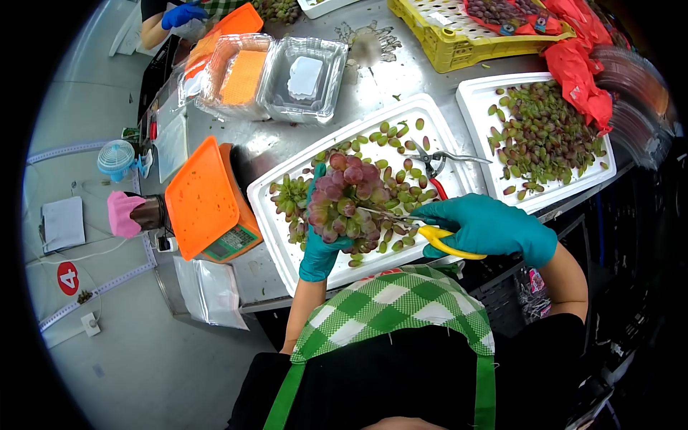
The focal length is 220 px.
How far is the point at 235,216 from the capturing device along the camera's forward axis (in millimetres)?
425

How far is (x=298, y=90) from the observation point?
37.9 cm

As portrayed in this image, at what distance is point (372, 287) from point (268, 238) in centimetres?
33.8

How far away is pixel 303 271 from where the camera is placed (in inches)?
13.27

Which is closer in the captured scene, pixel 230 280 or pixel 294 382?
pixel 294 382

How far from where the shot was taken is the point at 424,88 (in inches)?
16.60

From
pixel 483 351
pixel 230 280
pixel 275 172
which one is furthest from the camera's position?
pixel 230 280

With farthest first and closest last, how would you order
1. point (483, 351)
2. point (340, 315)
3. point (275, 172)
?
point (275, 172), point (340, 315), point (483, 351)

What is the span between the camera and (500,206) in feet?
0.601

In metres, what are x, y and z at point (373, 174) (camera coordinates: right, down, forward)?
(0.015, -0.049, 0.227)

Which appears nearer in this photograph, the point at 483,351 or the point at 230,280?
the point at 483,351

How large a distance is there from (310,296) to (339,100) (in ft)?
1.367

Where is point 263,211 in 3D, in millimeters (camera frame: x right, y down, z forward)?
(-233, -23, 501)

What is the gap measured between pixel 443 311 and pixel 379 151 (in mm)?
351

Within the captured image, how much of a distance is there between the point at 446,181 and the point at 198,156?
23.20 inches

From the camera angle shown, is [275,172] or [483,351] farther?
[275,172]

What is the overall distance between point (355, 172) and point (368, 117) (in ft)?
0.805

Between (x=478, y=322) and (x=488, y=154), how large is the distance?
1.087 ft

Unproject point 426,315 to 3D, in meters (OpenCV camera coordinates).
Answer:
(0.058, 0.080, 0.169)

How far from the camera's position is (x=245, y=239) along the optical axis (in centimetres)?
51.0

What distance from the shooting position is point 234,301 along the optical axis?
60.6 cm

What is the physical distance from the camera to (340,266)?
49.1cm

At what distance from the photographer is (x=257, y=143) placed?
0.517 meters
